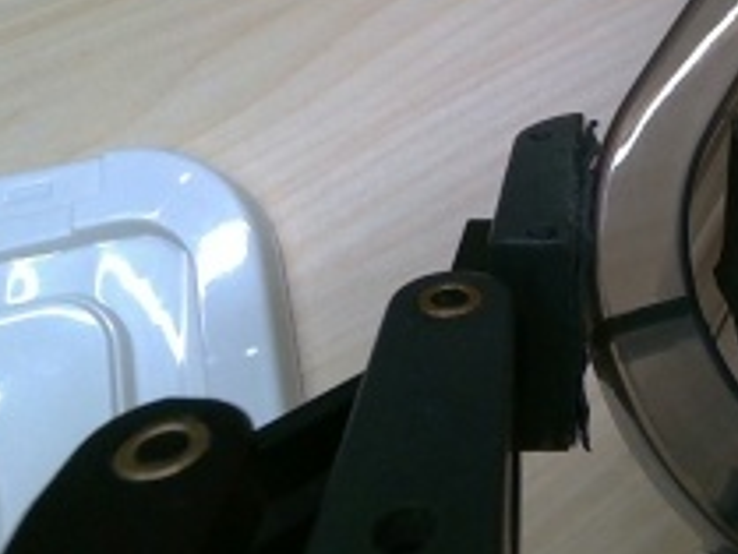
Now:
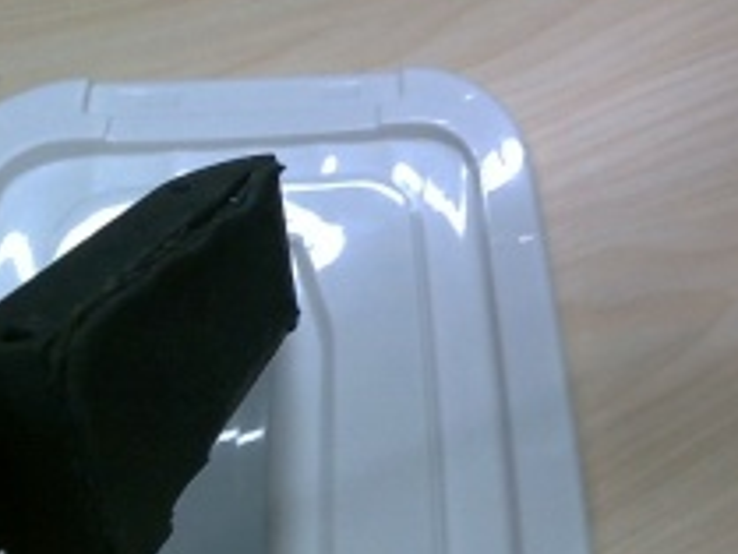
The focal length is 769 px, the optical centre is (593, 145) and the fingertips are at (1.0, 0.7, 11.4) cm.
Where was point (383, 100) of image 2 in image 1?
[80, 197]
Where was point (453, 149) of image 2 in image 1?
[171, 245]
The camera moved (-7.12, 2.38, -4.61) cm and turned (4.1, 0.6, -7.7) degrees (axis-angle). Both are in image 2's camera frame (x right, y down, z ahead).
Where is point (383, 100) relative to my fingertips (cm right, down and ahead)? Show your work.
Same point in image 1: (80, 197)
Lens distortion: small
Corrected for the turn = (80, 197) rotated by (-4.1, -0.6, 7.7) degrees = (60, 182)
Disparity in x = 60 - 383 = -323 px
Pixels from centre = 60 - 593 = -533 px
Depth = (focal length * move right - pixels from centre * move ahead) / disparity = (769 * (-7.12) - (-533) * (-4.61)) / (-323) = (-5475.28 - 2457.13) / (-323) = -7932.41 / (-323) = 24.6 cm
Right of the camera = (x - centre x) * depth / focal length = (383 - 593) * 24.6 / 769 = -6.7 cm
Down from the camera = (y - centre y) * depth / focal length = (100 - 145) * 24.6 / 769 = -1.4 cm
Offset = (right, down, depth) - fingertips = (-6.7, -1.4, 24.6) - (1.0, 0.7, 11.4) = (-7.7, -2.1, 13.2) cm
Would closing now pinch that exact spot? no
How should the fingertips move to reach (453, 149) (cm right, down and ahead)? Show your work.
Same point in image 1: (171, 245)
Lens distortion: small
Corrected for the turn = (171, 245) rotated by (-4.1, -0.6, 7.7) degrees = (143, 243)
Disparity in x = 143 - 453 = -310 px
Pixels from centre = 143 - 593 = -450 px
Depth = (focal length * move right - pixels from centre * move ahead) / disparity = (769 * (-7.12) - (-450) * (-4.61)) / (-310) = (-5475.28 - 2074.5) / (-310) = -7549.78 / (-310) = 24.4 cm
Right of the camera = (x - centre x) * depth / focal length = (453 - 593) * 24.4 / 769 = -4.4 cm
Down from the camera = (y - centre y) * depth / focal length = (149 - 145) * 24.4 / 769 = 0.1 cm
Offset = (right, down, depth) - fingertips = (-4.4, 0.1, 24.4) - (1.0, 0.7, 11.4) = (-5.4, -0.6, 13.0) cm
Would closing now pinch that exact spot? no
